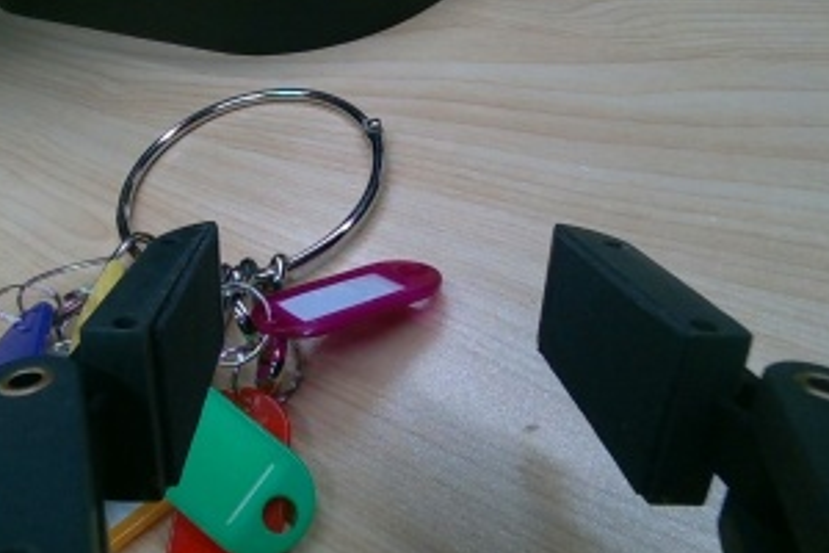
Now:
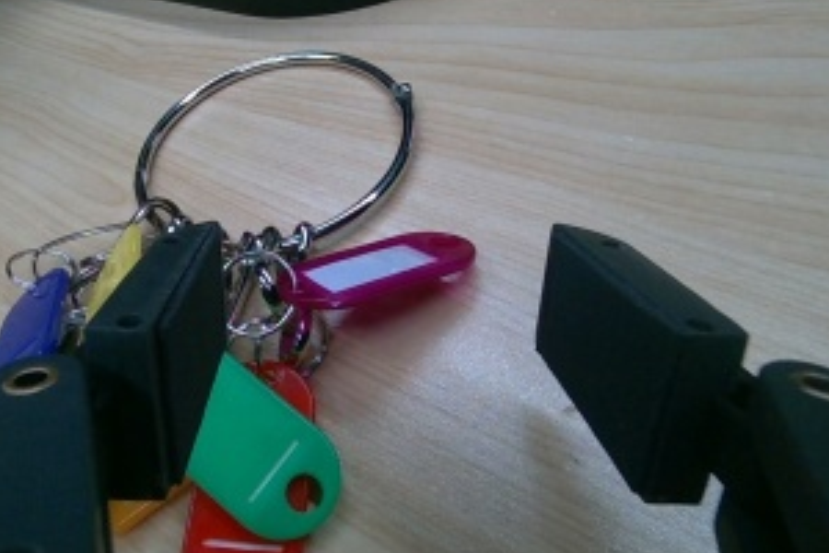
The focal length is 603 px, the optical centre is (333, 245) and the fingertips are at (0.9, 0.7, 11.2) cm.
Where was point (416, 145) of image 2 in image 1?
[386, 178]
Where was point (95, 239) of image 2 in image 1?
[79, 273]
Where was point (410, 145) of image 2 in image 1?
[380, 177]
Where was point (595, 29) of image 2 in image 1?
[553, 64]
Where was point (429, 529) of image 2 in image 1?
[399, 545]
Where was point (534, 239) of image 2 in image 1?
[498, 265]
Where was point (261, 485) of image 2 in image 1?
[238, 507]
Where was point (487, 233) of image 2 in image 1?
[453, 261]
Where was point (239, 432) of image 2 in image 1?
[216, 457]
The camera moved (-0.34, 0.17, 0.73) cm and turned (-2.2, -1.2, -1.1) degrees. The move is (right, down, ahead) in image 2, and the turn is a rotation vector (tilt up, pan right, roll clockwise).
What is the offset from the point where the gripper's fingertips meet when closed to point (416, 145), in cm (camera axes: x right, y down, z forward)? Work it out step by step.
Same point in image 1: (386, 178)
Lens distortion: small
Corrected for the turn = (386, 178) rotated by (2.2, 1.2, 1.1) degrees = (401, 155)
Shift in x = 401 - 416 = -15 px
Pixels from centre = 401 - 333 = 68 px
Depth = (focal length * move right - pixels from centre * move ahead) / shift = (603 * (-0.34) - 68 * 0.73) / (-15) = (-205.02 - 49.64) / (-15) = -254.66 / (-15) = 17.0 cm
Right of the camera = (x - centre x) * depth / focal length = (416 - 333) * 17.0 / 603 = 2.3 cm
Down from the camera = (y - centre y) * depth / focal length = (145 - 245) * 17.0 / 603 = -2.8 cm
Offset = (right, down, depth) - fingertips = (2.3, -2.8, 17.0) - (0.9, 0.7, 11.2) = (1.4, -3.5, 5.8) cm
Between the fingers? no
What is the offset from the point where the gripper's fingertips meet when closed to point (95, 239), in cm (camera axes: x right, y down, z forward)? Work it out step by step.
Same point in image 1: (79, 273)
Lens distortion: small
Corrected for the turn = (79, 273) rotated by (2.2, 1.2, 1.1) degrees = (94, 245)
Shift in y = 245 - 239 = 6 px, too small to triangulate
Estimated depth ≈ 17.2 cm
Right of the camera = (x - centre x) * depth / focal length = (95 - 333) * 17.2 / 603 = -6.8 cm
Down from the camera = (y - centre y) * depth / focal length = (239 - 245) * 17.2 / 603 = -0.2 cm
Offset = (right, down, depth) - fingertips = (-6.8, -0.2, 17.2) - (0.9, 0.7, 11.2) = (-7.7, -0.9, 6.0) cm
Between the fingers? no
